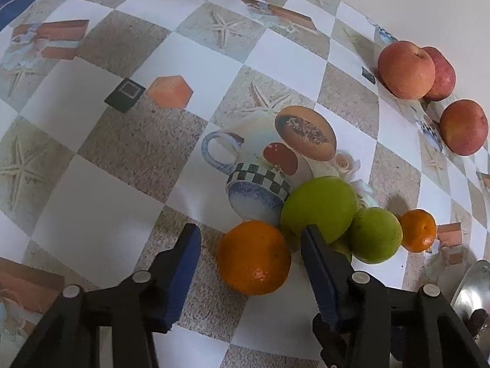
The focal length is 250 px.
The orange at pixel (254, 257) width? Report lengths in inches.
1.4
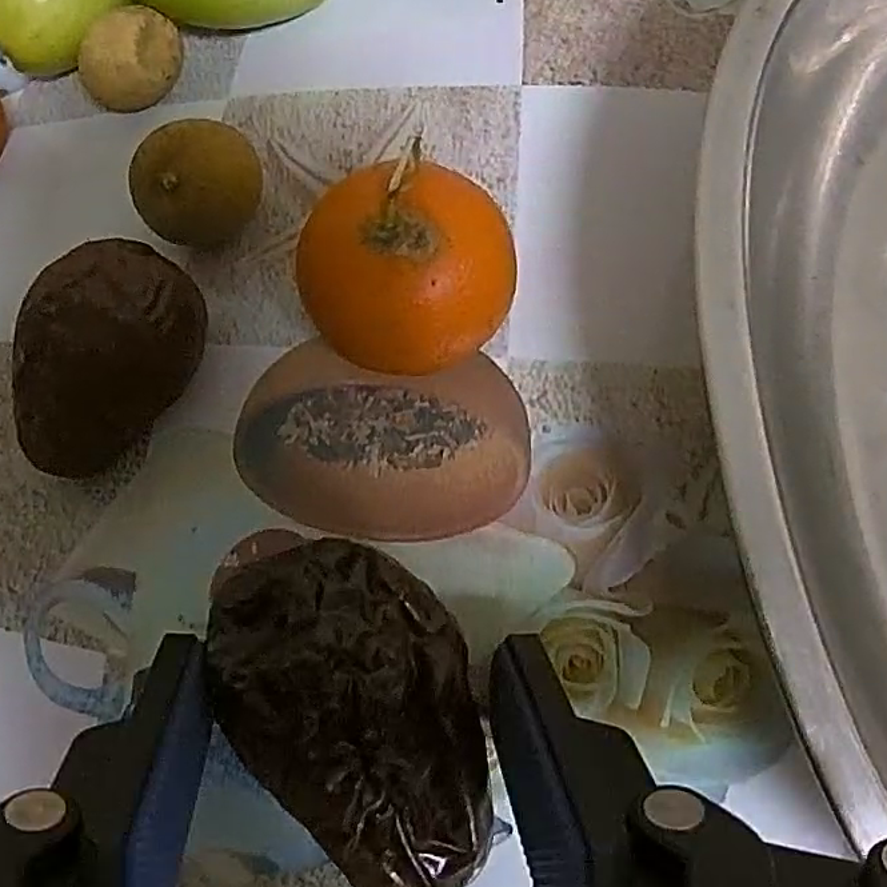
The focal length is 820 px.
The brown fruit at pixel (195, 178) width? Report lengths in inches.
1.0
